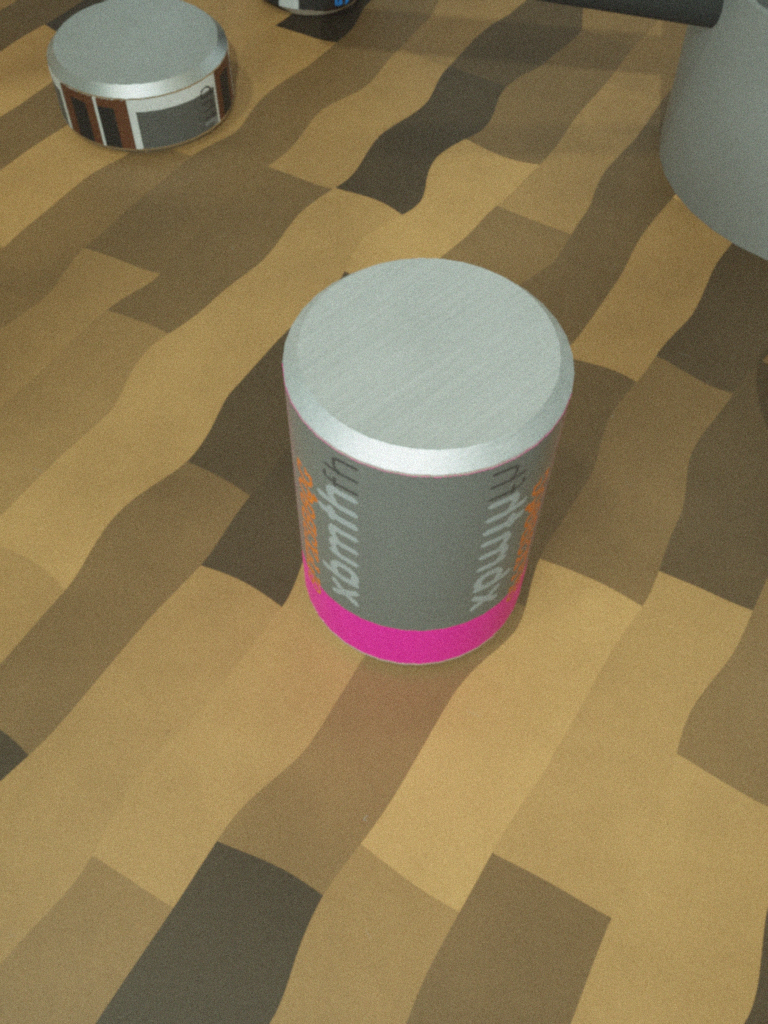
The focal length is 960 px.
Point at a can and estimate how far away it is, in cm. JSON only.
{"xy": [141, 74], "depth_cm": 43.9}
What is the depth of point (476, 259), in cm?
42.4
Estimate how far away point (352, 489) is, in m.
0.24
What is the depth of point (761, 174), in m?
0.40
